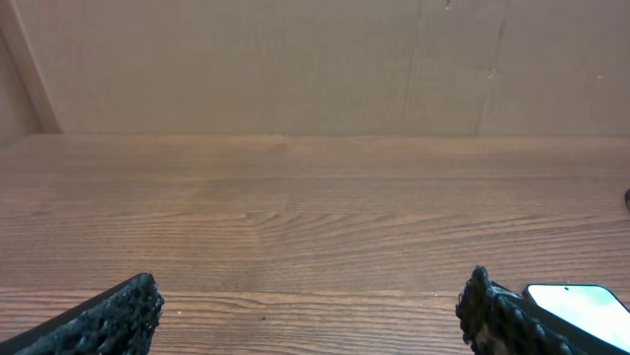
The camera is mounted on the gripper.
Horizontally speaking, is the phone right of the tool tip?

Yep.

